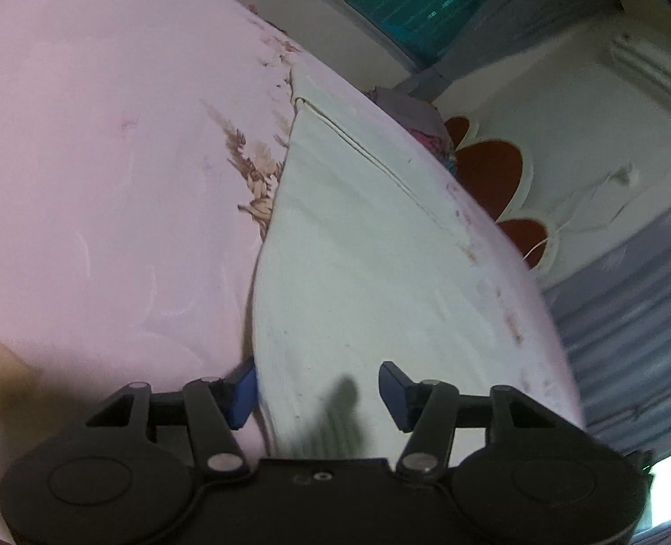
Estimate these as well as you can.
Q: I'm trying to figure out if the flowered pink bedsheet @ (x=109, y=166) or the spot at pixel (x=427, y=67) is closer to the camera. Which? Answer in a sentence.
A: Of the flowered pink bedsheet @ (x=109, y=166) and the spot at pixel (x=427, y=67), the shallower in depth is the flowered pink bedsheet @ (x=109, y=166).
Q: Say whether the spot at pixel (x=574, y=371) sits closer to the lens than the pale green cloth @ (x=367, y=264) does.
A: no
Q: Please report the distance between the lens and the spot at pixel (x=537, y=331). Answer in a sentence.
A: The depth of the spot at pixel (x=537, y=331) is 76.4 cm.
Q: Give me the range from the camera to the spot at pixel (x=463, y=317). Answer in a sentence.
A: Relative to the camera, the spot at pixel (x=463, y=317) sits at a depth of 37.4 cm.
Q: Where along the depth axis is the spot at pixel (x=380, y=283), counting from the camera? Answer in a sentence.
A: The spot at pixel (x=380, y=283) has a depth from the camera of 26.3 cm.
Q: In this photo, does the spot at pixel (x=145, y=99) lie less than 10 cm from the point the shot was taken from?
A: no
